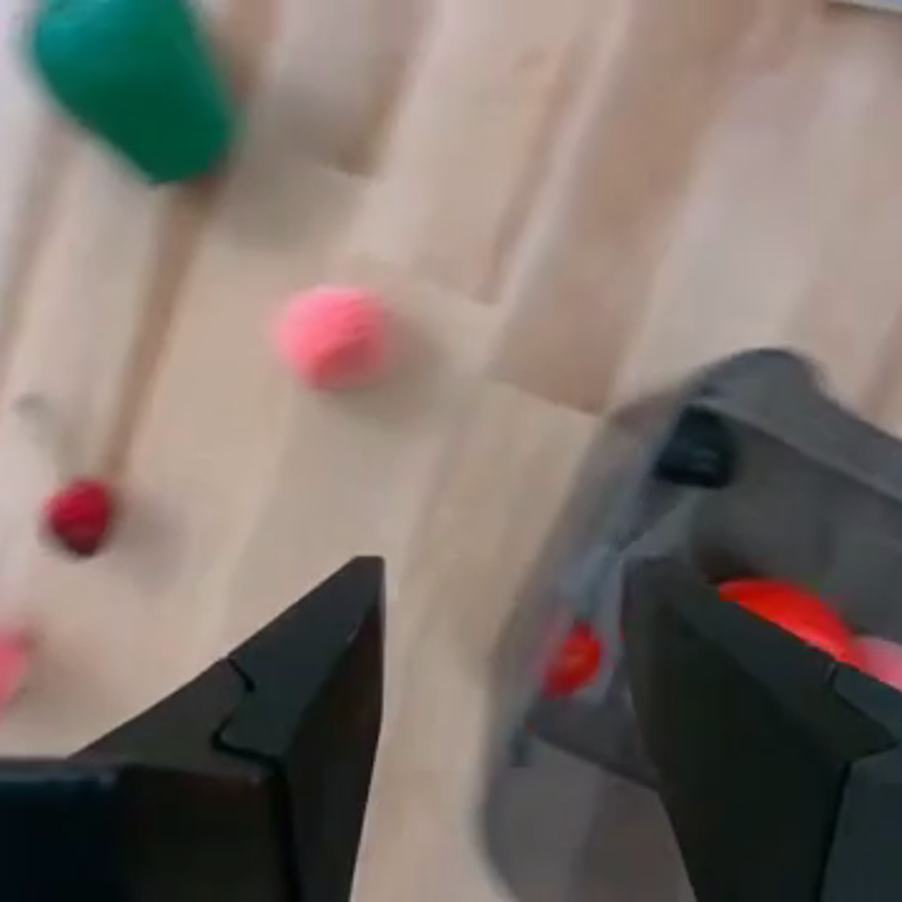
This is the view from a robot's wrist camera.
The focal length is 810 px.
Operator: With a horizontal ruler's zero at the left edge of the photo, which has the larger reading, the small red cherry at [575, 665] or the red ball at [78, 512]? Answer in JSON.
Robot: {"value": "the small red cherry"}
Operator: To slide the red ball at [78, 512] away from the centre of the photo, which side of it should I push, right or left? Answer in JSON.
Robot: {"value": "right"}
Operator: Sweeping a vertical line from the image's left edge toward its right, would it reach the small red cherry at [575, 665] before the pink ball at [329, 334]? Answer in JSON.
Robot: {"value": "no"}
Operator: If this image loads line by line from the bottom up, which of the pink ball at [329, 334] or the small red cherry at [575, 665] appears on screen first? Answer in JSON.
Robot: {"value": "the small red cherry"}
